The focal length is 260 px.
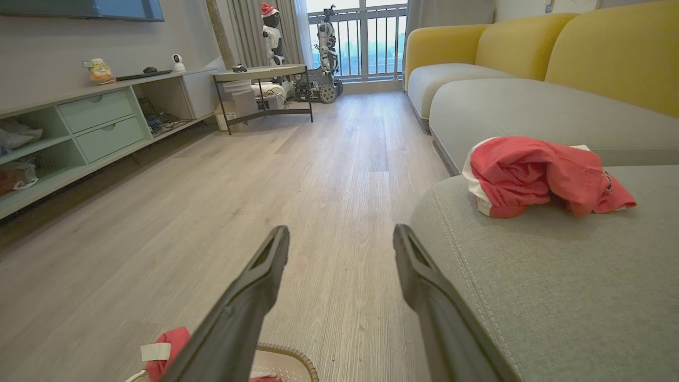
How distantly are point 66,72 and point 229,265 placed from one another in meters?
1.692

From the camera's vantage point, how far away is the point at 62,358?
2.009 feet

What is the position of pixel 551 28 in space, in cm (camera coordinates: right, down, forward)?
(115.4, -88.8, 139.8)

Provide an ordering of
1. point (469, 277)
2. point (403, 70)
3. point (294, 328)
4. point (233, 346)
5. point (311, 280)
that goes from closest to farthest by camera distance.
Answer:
point (233, 346) → point (469, 277) → point (294, 328) → point (311, 280) → point (403, 70)

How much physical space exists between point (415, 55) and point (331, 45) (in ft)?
3.336

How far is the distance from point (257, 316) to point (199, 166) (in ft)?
5.901

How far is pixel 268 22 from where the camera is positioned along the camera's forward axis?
9.480ft

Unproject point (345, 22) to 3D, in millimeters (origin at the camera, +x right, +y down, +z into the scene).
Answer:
(82, -2238, 3463)

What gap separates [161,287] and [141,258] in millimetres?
211

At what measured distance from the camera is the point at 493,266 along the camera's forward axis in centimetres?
29.9

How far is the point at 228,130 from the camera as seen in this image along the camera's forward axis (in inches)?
92.70

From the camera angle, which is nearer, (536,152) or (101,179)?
(536,152)

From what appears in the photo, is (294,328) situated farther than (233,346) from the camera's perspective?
Yes

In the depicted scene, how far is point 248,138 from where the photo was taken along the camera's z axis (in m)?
2.110

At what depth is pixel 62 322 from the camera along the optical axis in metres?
0.707

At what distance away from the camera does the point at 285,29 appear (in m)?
3.230

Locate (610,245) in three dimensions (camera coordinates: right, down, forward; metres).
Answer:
(0.297, 0.059, 0.282)

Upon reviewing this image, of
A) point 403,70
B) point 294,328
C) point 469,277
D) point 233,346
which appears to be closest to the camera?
point 233,346

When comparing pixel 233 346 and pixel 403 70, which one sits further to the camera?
pixel 403 70

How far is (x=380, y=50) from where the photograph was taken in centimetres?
355.0

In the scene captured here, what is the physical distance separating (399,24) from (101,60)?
3147mm

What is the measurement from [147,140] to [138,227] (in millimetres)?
801

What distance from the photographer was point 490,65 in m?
2.102
